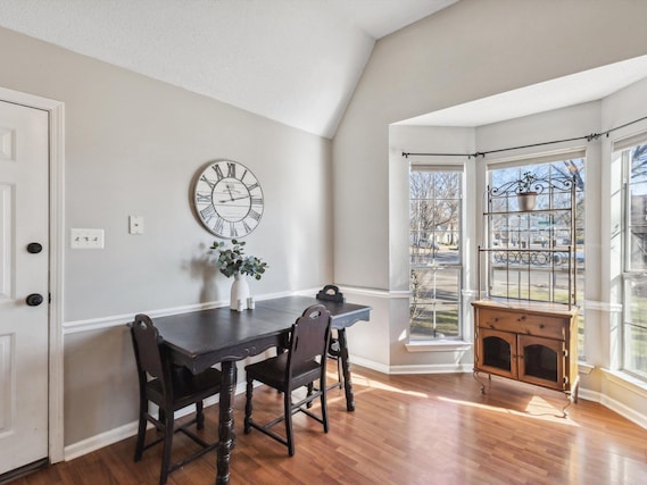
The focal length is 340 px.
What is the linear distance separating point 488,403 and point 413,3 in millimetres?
3191

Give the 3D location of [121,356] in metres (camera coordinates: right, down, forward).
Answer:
(-1.31, 0.74, 2.25)

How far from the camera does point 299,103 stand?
311 cm

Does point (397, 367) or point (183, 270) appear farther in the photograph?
point (397, 367)

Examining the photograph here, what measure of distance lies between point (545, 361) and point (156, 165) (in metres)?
3.26

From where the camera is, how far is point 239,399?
9.17 ft

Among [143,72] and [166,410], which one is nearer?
[166,410]

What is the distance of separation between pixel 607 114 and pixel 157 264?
11.5 feet

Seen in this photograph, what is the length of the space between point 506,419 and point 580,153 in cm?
218

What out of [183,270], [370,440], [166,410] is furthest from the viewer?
[183,270]

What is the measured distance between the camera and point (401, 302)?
10.6ft

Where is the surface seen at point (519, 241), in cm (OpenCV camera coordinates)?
(178, -1, 300)

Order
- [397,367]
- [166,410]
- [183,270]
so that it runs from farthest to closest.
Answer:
[397,367] → [183,270] → [166,410]

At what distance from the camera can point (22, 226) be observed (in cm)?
193

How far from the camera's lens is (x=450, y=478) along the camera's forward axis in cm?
178

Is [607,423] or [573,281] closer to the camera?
[607,423]

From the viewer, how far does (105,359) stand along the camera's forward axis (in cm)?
219

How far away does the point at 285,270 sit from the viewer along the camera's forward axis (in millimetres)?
3204

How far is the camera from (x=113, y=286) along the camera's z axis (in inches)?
87.1

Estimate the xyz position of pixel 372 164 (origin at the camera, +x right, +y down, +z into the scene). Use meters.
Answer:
(0.49, -0.77, 3.31)

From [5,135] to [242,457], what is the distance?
7.27ft

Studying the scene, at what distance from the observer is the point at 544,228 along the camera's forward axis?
2875 millimetres

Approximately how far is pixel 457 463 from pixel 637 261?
6.51 feet
